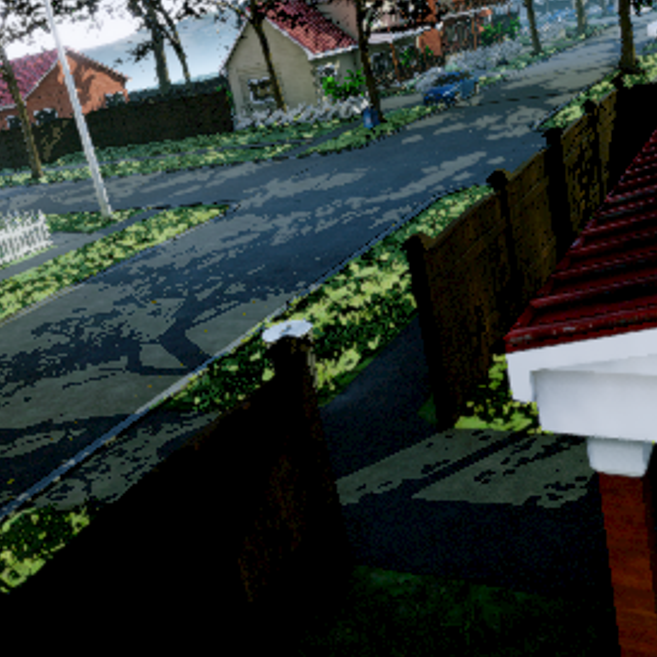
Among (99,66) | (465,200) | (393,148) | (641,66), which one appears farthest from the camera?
(99,66)

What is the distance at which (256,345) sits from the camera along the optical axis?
12.6 m

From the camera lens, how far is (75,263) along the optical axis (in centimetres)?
2059

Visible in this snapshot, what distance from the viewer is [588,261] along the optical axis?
2.73 metres

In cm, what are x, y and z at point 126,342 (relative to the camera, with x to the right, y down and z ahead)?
(-364, 17, 1424)

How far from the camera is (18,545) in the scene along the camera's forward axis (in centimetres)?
879

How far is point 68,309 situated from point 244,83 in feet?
103

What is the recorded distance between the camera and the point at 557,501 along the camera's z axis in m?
7.18

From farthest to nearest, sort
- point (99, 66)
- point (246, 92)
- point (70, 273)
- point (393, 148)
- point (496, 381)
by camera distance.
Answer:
point (99, 66)
point (246, 92)
point (393, 148)
point (70, 273)
point (496, 381)

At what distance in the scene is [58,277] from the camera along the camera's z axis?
64.7 ft

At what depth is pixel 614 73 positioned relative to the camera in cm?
3565

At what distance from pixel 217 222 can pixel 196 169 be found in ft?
39.6

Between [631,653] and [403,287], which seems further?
[403,287]

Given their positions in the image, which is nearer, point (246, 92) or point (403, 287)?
point (403, 287)

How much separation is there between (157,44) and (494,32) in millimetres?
26740

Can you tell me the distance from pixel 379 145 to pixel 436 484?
76.4ft

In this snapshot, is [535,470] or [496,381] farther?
[496,381]

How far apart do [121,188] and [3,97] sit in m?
30.1

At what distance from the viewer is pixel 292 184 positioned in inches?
1004

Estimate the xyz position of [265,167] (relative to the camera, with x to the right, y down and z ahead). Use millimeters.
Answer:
(-2453, -6509, 29985)

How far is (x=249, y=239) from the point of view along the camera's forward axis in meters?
19.6

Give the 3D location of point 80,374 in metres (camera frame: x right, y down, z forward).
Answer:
(-4.13, 0.67, 13.27)

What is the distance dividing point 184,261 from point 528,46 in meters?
52.5
